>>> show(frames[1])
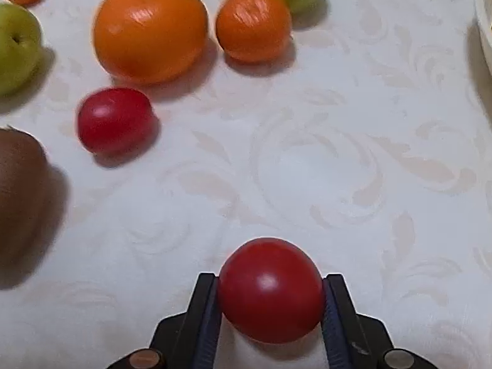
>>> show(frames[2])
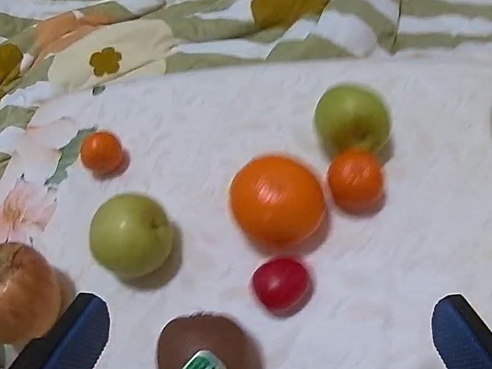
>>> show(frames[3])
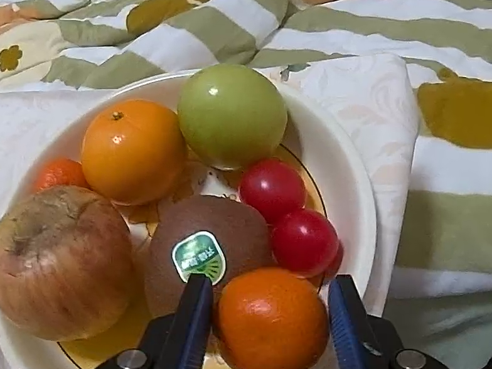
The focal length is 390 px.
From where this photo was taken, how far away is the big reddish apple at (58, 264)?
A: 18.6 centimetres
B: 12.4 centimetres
B: 12.4 centimetres
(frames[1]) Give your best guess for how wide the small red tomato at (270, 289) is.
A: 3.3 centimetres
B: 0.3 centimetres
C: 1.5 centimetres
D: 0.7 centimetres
A: 3.3 centimetres
